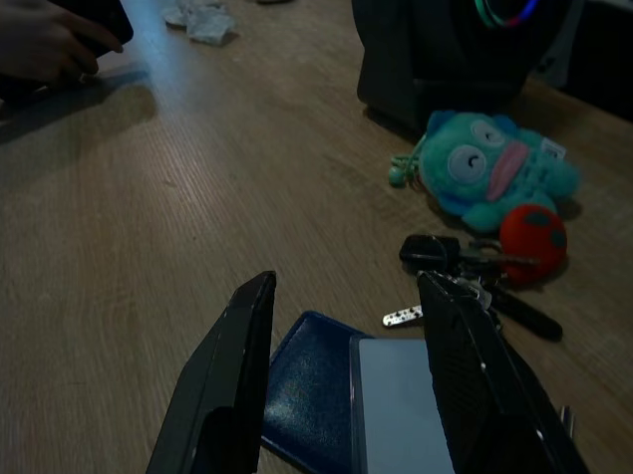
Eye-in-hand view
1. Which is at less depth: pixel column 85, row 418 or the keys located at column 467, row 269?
pixel column 85, row 418
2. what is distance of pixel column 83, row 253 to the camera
about 27.4 centimeters
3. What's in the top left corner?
A hand holding a dark object
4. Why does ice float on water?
Ice floats because water expands as it freezes, making it less dense than liquid water.
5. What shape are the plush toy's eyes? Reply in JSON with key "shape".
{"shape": "round"}
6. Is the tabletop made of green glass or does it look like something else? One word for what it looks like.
Wood
